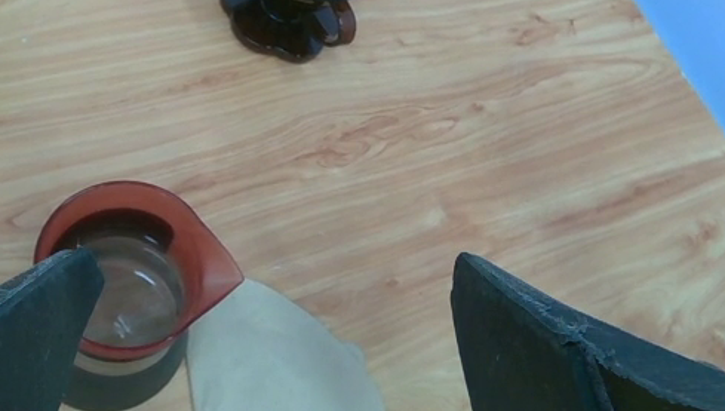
- The spot at x=92, y=407 closer than 6 inches to the lens? Yes or no?
- No.
- distance camera the spot at x=641, y=300
A rough figure will do. Reply in plain English.
- The spot at x=641, y=300 sits about 21 inches away.
- Under 5.7 inches from the camera, the spot at x=171, y=284? Yes or no?
- No.
- Can you tell me which is farther away, the spot at x=27, y=226 or the spot at x=592, y=135? Reply in plain English.
- That would be the spot at x=592, y=135.
- In this picture, how far from the camera is the spot at x=452, y=36? A rough figure will do. Reply in plain English.
- Roughly 22 inches.
- How far from the camera would you say the spot at x=313, y=382 is? A rough figure will do. Reply in plain English.
- It's 15 inches away.
- What's the distance between the spot at x=171, y=284 and the spot at x=641, y=300? A rough figure will do. Reply in plain English.
- Best guess: 15 inches.
